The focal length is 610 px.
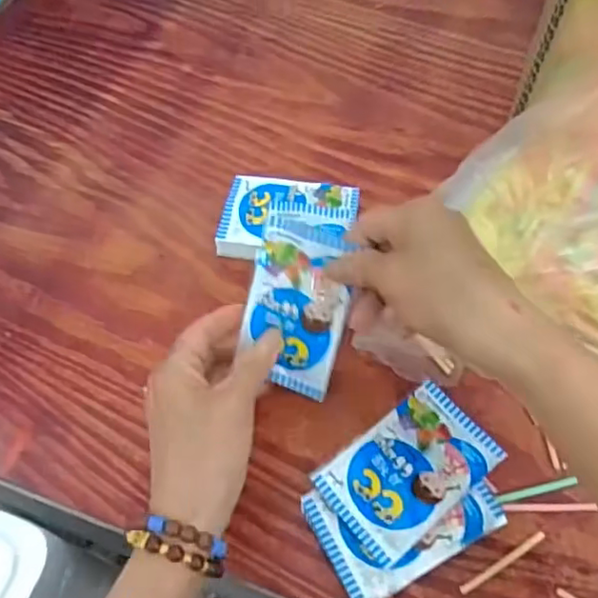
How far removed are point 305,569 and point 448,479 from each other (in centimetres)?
10.3

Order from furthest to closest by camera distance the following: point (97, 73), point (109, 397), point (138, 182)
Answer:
point (97, 73), point (138, 182), point (109, 397)

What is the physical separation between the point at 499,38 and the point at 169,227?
39.3 centimetres

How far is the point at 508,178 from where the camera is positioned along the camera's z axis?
45.0 centimetres

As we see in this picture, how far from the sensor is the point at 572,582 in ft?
1.187

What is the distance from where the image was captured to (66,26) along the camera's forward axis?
26.22 inches

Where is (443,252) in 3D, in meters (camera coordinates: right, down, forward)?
(0.072, -0.023, 0.304)

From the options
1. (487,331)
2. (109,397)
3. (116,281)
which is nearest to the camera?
(487,331)

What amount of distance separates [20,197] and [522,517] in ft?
1.553

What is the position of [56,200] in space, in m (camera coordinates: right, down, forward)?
(-0.213, -0.087, 0.536)

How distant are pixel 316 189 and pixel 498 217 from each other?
0.143m

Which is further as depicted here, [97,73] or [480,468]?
[97,73]

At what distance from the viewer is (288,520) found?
387 millimetres

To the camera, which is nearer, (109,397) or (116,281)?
(109,397)

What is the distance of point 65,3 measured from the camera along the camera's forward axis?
0.689m

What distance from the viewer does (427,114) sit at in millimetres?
575

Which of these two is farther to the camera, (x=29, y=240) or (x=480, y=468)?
(x=29, y=240)

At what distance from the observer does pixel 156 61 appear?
62.6 cm

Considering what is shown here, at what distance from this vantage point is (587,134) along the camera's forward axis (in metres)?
0.456

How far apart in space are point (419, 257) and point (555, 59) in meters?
0.264

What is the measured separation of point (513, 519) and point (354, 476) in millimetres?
104

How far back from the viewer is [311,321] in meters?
0.382

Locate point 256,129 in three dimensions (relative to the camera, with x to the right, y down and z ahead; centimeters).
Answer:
(-4.0, -15.9, 57.1)
